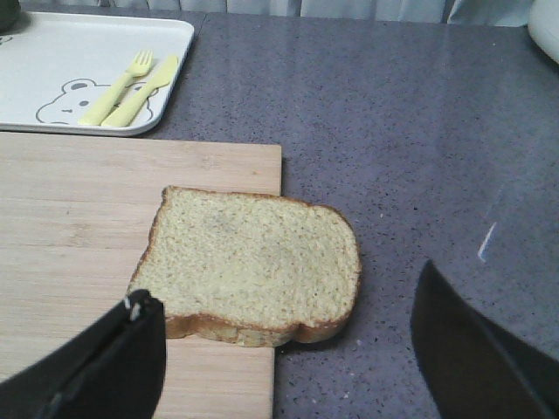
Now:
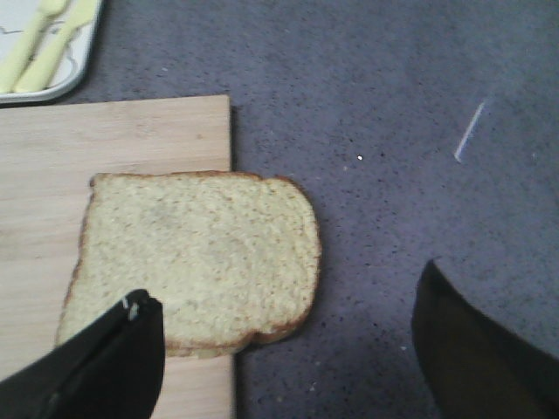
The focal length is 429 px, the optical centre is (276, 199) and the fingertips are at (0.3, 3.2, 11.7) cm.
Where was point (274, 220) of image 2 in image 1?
[319, 238]
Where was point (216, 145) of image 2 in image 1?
[268, 181]
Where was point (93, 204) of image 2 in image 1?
[163, 208]
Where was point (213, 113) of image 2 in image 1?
[267, 157]
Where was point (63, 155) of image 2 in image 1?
[138, 175]
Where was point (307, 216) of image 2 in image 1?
[348, 239]
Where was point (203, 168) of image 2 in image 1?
[258, 192]
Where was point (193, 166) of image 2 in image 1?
[248, 194]
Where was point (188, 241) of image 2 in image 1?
[243, 244]
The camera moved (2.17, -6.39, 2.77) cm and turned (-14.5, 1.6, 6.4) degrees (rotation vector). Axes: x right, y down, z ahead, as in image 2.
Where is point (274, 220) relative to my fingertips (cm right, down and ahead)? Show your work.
In image 1: (319, 238)
Lens distortion: small
Without the rotation = (319, 238) rotated by (14.5, -1.6, -6.4) degrees = (305, 125)
Parallax in y = 125 - 220 = -95 px
Pixels from centre = 125 - 199 = -74 px
Depth = (focal length * move down - pixels from centre * move ahead) / parallax = (429 * (-6.39) - (-74) * 2.77) / (-95) = (-2741.31 - (-204.98)) / (-95) = -2536.33 / (-95) = 26.7 cm
Right of the camera = (x - centre x) * depth / focal length = (274 - 276) * 26.7 / 429 = -0.1 cm
Down from the camera = (y - centre y) * depth / focal length = (220 - 199) * 26.7 / 429 = 1.3 cm
Offset = (right, down, depth) - fingertips = (-0.1, 1.3, 26.7) - (0.3, 3.2, 11.7) = (-0.4, -1.9, 15.0) cm
Would closing now pinch that exact spot? no
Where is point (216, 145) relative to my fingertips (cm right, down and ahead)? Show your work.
In image 1: (268, 181)
Lens distortion: small
Without the rotation = (268, 181) rotated by (14.5, -1.6, -6.4) degrees = (247, 71)
Parallax in y = 71 - 145 = -74 px
Pixels from centre = 71 - 199 = -128 px
Depth = (focal length * move down - pixels from centre * move ahead) / parallax = (429 * (-6.39) - (-128) * 2.77) / (-74) = (-2741.31 - (-354.56)) / (-74) = -2386.75 / (-74) = 32.3 cm
Right of the camera = (x - centre x) * depth / focal length = (216 - 276) * 32.3 / 429 = -4.5 cm
Down from the camera = (y - centre y) * depth / focal length = (145 - 199) * 32.3 / 429 = -4.1 cm
Offset = (right, down, depth) - fingertips = (-4.5, -4.1, 32.3) - (0.3, 3.2, 11.7) = (-4.8, -7.3, 20.6) cm
Would closing now pinch that exact spot? no
